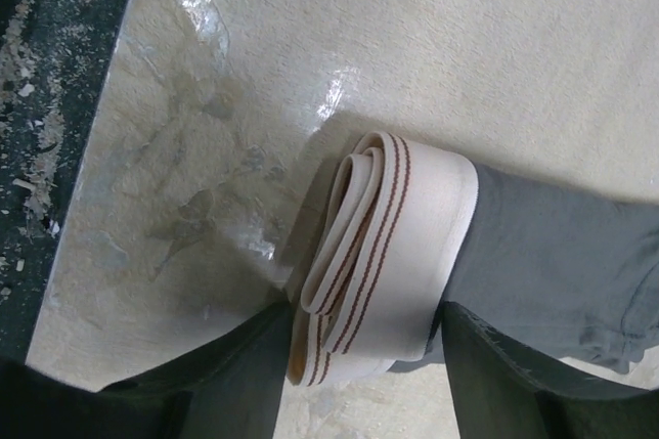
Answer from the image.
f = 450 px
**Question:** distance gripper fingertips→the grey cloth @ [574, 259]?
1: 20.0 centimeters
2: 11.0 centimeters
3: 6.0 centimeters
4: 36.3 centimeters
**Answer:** 2

